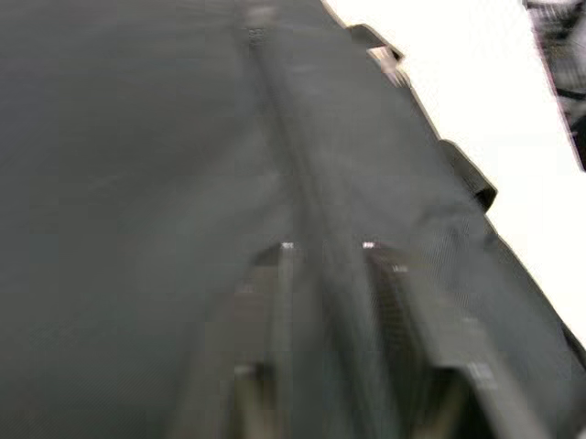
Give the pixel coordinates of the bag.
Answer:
[166,183]

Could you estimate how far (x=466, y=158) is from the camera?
0.735 feet

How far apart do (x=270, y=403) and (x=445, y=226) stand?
0.139 meters

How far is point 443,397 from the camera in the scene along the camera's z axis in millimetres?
62

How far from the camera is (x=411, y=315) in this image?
66 mm

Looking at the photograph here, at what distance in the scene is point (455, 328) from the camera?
0.206ft

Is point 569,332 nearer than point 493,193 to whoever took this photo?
Yes

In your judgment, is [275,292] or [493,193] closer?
[275,292]

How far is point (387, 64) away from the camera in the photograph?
0.873 feet

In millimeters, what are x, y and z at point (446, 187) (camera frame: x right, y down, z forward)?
(84, -17, 198)

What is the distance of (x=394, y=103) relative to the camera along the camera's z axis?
23.4cm

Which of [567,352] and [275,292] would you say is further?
[567,352]

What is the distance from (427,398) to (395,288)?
0.066 feet

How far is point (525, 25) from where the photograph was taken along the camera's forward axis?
0.404 meters

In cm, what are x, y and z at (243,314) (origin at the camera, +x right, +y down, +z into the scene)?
(-0.9, 1.8, 6.7)

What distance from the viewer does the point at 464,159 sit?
0.730 feet

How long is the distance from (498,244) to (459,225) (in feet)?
0.083

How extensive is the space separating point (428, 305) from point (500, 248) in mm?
141
